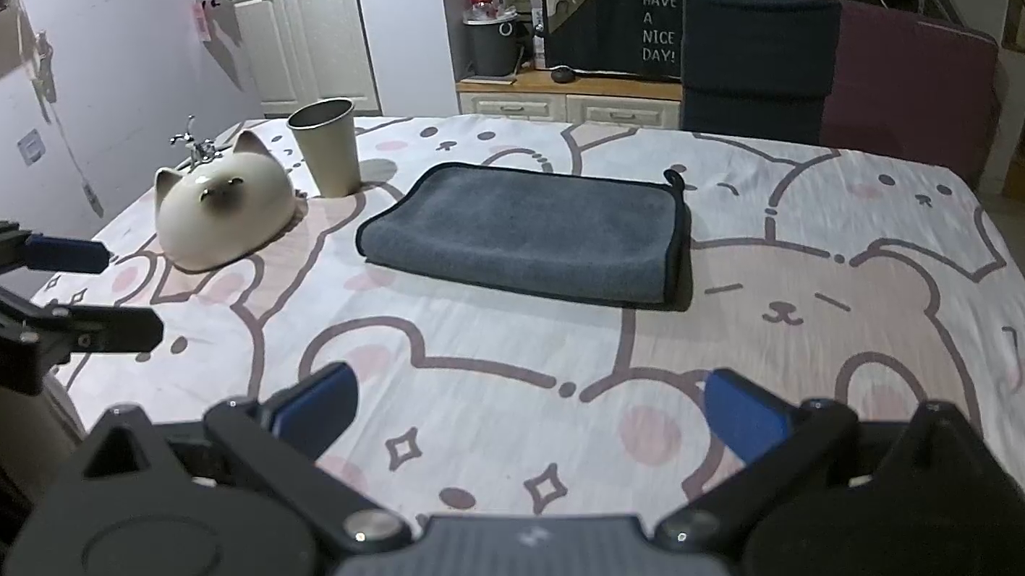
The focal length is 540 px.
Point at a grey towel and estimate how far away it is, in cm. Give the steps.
Pixel: (498, 228)
Opposite edges: (361, 226), (687, 239)
Size in pixels = √((687 - 361)² + (239 - 226)²) = 326 px
Real size ≈ 31.3 cm
Depth = focal length · real size / size in pixels = 540 · 31.3 / 326 = 51.8 cm
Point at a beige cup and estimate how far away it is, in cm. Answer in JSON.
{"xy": [325, 152], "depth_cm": 59.0}
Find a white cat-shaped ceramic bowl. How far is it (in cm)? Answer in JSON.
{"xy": [216, 211], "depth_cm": 51.1}
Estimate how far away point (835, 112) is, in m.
1.686
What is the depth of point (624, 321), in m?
0.435
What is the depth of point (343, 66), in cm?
248.4
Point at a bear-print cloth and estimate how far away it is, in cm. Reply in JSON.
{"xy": [851, 276], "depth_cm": 44.6}
